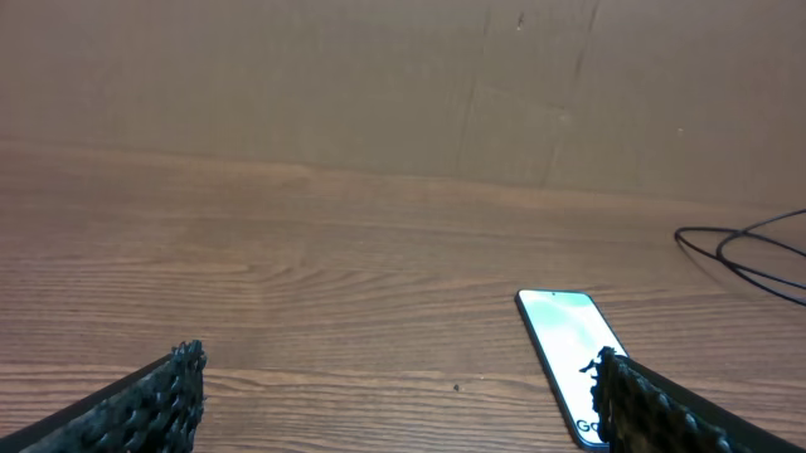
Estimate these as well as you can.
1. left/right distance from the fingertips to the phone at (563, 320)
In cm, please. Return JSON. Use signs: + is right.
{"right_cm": 14.3}
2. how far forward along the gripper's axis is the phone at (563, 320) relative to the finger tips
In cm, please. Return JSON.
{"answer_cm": 22.1}
